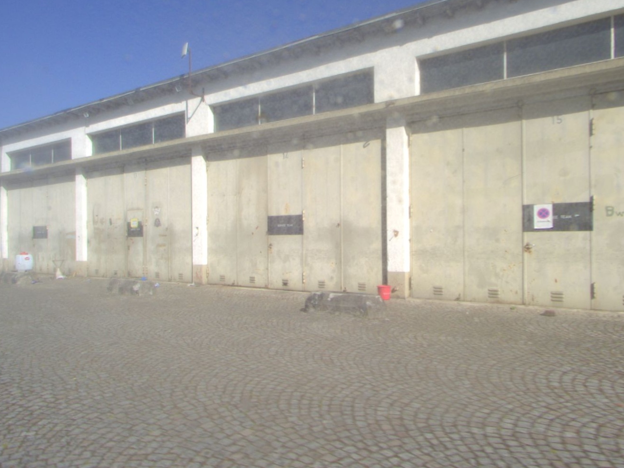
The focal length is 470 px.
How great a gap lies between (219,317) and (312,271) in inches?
134

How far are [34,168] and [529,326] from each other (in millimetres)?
17882

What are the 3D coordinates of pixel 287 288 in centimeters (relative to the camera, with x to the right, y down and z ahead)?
(-62, 130, 1151)

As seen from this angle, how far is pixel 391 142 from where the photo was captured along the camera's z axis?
32.2 ft

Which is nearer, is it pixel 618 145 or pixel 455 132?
pixel 618 145

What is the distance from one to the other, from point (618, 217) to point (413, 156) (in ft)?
12.5

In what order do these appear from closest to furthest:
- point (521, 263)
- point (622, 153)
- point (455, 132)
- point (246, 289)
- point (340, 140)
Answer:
point (622, 153)
point (521, 263)
point (455, 132)
point (340, 140)
point (246, 289)

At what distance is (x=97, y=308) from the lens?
9.28 meters

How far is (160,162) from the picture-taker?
1428 cm

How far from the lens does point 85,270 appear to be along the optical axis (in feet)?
53.9

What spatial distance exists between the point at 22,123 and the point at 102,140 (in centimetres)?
460

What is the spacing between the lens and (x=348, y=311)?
7722mm

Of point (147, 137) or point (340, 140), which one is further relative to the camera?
point (147, 137)

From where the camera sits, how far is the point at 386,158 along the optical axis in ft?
32.9

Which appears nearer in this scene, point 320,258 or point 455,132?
point 455,132

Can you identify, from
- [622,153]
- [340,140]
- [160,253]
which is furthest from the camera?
[160,253]

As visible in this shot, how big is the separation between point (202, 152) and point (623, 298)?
1029 centimetres

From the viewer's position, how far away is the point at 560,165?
8151mm

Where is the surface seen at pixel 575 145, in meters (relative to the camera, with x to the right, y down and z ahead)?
(4.53, -1.46, 8.01)

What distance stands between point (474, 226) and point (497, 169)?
1.10 metres

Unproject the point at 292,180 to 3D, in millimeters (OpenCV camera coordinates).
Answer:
(-470, -1269, 11413)

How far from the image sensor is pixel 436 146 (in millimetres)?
9390

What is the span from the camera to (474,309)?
857cm
